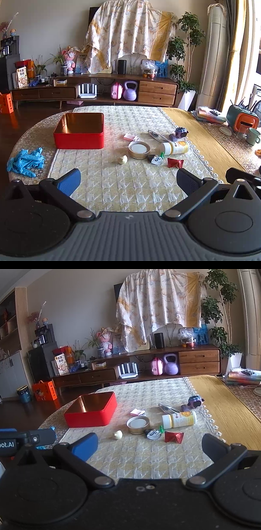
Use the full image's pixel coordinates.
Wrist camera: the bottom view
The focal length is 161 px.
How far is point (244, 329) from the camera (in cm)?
167.9
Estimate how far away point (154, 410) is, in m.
0.619
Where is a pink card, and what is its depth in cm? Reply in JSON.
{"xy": [137, 412], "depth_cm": 60.7}
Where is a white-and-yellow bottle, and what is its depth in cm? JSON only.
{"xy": [179, 419], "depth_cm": 47.4}
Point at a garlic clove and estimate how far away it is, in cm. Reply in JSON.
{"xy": [118, 434], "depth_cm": 47.3}
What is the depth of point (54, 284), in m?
1.850
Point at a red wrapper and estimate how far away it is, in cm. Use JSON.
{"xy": [173, 436], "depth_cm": 43.2}
